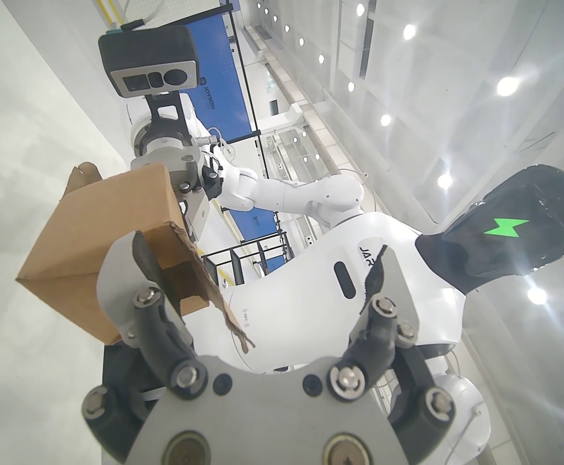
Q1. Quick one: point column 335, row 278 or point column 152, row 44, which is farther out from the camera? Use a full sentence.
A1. As for point column 152, row 44 and point column 335, row 278, the farther away is point column 335, row 278.

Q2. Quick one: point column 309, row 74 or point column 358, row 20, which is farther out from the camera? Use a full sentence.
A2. As for point column 358, row 20 and point column 309, row 74, the farther away is point column 309, row 74.

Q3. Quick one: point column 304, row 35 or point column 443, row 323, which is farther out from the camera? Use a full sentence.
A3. As for point column 443, row 323 and point column 304, row 35, the farther away is point column 304, row 35.

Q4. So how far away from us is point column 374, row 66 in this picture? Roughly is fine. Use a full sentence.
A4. The distance from the camera to point column 374, row 66 is 390 cm.

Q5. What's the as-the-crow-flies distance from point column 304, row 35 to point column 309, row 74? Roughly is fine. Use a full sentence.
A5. From point column 304, row 35 to point column 309, row 74 it is 92 cm.

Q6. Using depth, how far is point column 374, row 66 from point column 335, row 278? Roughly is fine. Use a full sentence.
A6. The straight-line distance between point column 374, row 66 and point column 335, row 278 is 524 cm.

